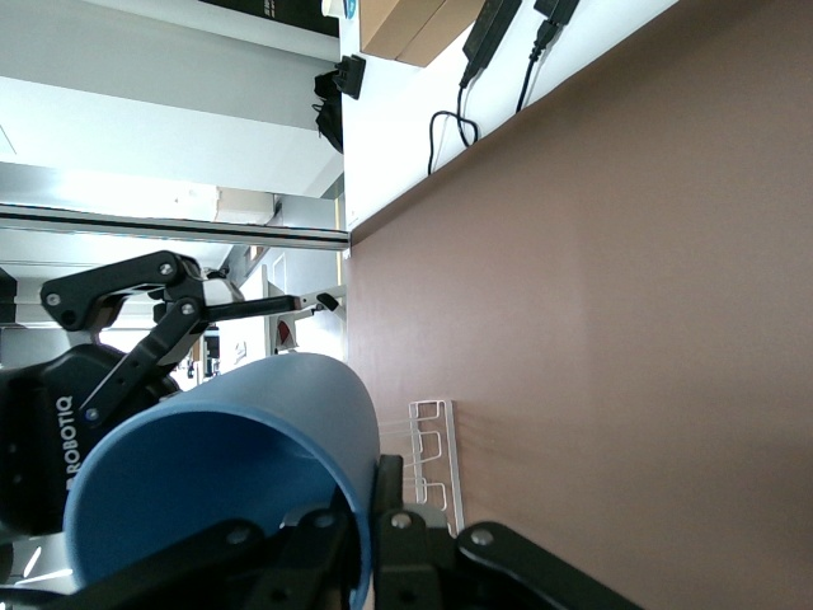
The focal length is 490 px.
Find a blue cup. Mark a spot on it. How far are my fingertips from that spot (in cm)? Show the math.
Where the fingertips would meet: at (377, 486), depth ≈ 16.4 cm
Blue cup: at (255, 445), depth ≈ 20.4 cm
Ahead = object depth - fingertip depth = 20.4 - 16.4 = 4.0 cm
Right of the fingertips ≈ -5.3 cm
Down from the fingertips ≈ -0.2 cm
Distance = √(ahead² + right² + down²) = √(4.0² + (-5.3)² + (-0.2)²) = 6.6 cm
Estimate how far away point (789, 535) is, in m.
0.398
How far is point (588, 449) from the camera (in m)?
0.582
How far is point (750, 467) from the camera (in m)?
0.424
